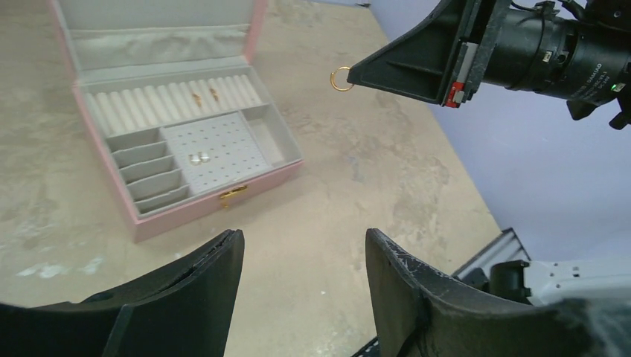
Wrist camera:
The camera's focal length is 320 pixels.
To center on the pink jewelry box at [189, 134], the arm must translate left.
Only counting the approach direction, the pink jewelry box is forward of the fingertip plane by 22.7 centimeters.
